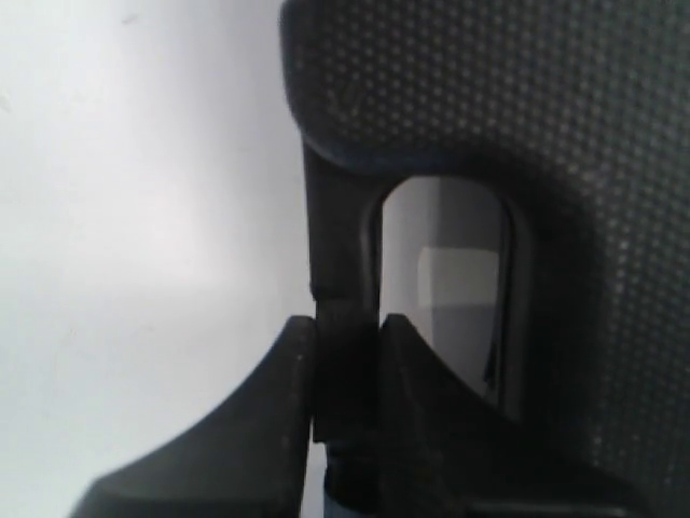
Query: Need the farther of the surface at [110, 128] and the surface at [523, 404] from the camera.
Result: The surface at [110, 128].
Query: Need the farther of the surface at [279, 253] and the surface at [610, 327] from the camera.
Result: The surface at [279, 253].
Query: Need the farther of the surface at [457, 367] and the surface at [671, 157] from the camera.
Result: The surface at [457, 367].
